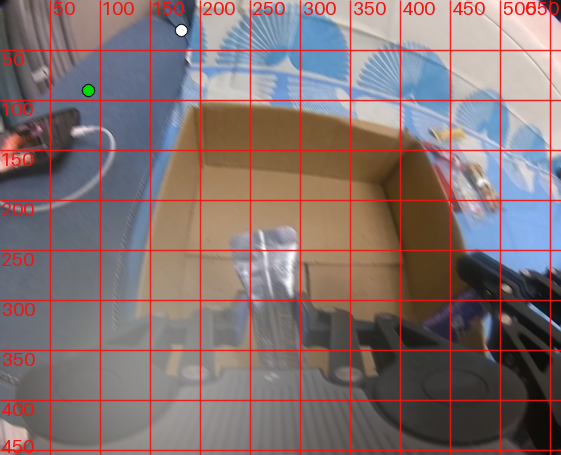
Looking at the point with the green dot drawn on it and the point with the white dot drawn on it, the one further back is the point with the white dot drawn on it.
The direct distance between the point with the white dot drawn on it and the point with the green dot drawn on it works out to 0.28 m.
